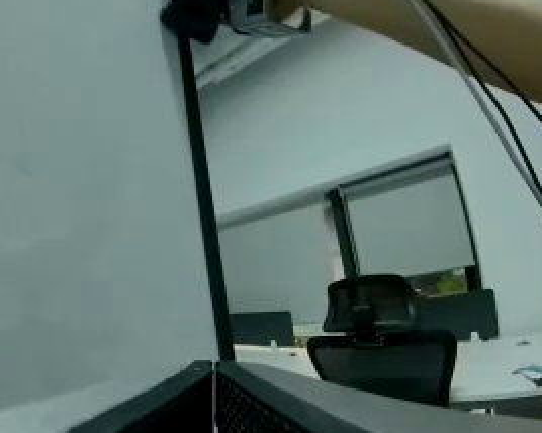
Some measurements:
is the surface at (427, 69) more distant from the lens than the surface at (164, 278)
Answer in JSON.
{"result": true}
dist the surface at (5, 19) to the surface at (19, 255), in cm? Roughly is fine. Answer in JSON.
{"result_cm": 17}
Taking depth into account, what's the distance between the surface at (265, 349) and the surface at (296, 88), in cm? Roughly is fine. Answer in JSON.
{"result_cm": 182}
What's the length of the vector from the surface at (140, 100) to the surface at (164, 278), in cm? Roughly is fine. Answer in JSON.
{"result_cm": 16}
